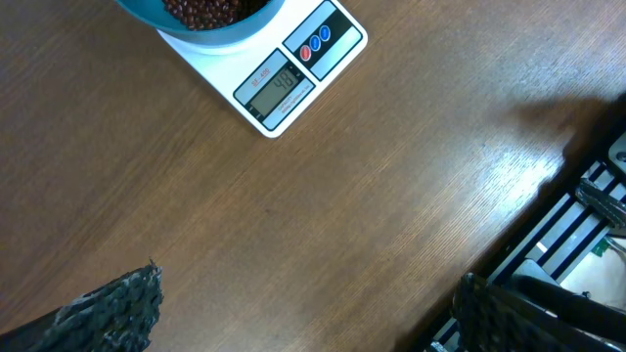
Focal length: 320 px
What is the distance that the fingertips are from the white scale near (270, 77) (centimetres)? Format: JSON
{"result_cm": 27.0}
